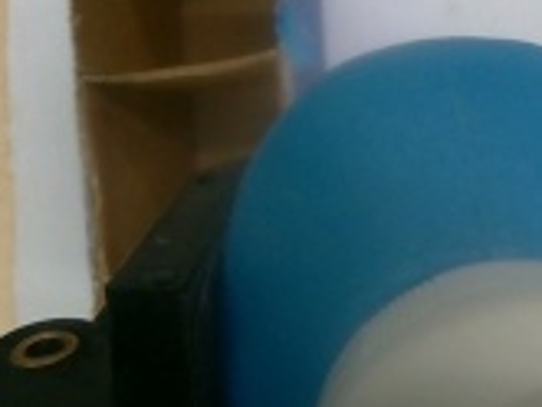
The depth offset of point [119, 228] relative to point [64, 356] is 0.310 metres.
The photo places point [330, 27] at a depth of 0.491 metres.
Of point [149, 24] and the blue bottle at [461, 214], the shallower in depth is the blue bottle at [461, 214].
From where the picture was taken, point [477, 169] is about 0.075 metres away.
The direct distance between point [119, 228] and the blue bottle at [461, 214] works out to 0.326 metres.
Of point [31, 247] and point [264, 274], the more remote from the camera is point [31, 247].
